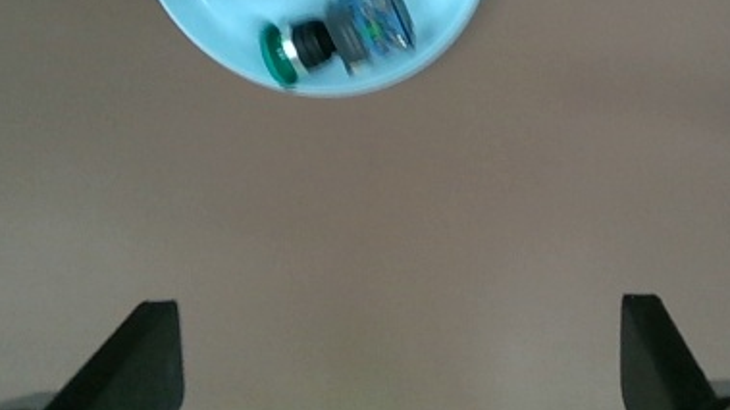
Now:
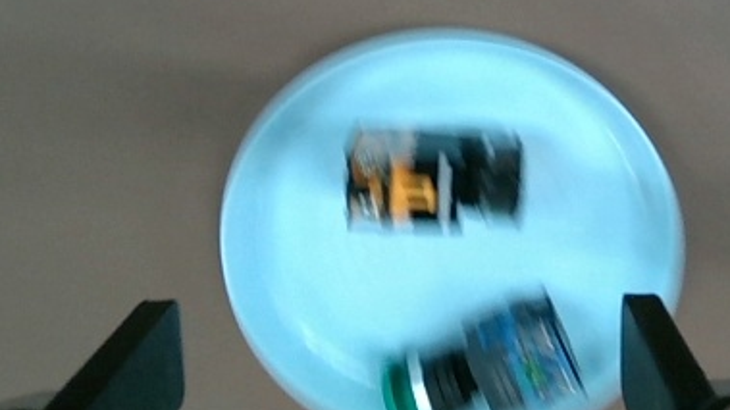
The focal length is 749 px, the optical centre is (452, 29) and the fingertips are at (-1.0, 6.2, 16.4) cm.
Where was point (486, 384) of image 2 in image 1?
[340, 43]
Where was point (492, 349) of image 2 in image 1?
[345, 17]
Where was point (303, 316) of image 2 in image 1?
out of view
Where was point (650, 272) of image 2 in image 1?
out of view
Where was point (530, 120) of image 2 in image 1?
out of view
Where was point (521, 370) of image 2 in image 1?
[367, 34]
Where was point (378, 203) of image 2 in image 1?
out of view
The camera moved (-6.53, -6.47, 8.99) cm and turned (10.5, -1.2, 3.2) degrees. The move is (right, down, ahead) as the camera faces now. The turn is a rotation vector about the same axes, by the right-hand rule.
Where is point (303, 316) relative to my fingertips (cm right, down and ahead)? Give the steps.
Same point in image 1: out of view, so can't triangulate
Depth ~ 32.0 cm
Right of the camera = (x - centre x) * depth / focal length = (303 - 452) * 32.0 / 749 = -6.4 cm
Down from the camera = (y - centre y) * depth / focal length = (316 - 29) * 32.0 / 749 = 12.3 cm
From the fingertips = (right, down, depth) - fingertips = (-6.4, 12.3, 32.0) - (-1.0, 6.2, 16.4) = (-5.4, 6.1, 15.6) cm
Between the fingers? no
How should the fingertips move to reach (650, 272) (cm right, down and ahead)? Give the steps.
Same point in image 1: out of view, so can't triangulate
Depth ~ 30.7 cm
Right of the camera = (x - centre x) * depth / focal length = (650 - 452) * 30.7 / 749 = 8.1 cm
Down from the camera = (y - centre y) * depth / focal length = (272 - 29) * 30.7 / 749 = 10.0 cm
From the fingertips = (right, down, depth) - fingertips = (8.1, 10.0, 30.7) - (-1.0, 6.2, 16.4) = (9.1, 3.8, 14.3) cm
Between the fingers? no
